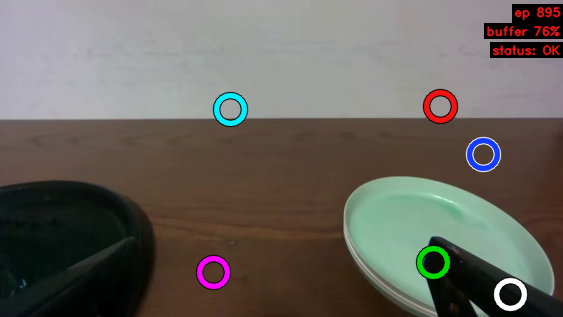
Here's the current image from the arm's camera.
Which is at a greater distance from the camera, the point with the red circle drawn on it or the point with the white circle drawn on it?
point with the red circle drawn on it
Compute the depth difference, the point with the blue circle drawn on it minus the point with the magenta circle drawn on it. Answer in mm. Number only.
183
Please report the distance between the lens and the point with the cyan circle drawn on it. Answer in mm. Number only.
620
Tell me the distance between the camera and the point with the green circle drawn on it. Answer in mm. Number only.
91
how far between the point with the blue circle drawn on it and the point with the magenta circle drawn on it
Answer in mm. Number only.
464
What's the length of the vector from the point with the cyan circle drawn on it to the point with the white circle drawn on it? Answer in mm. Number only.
596
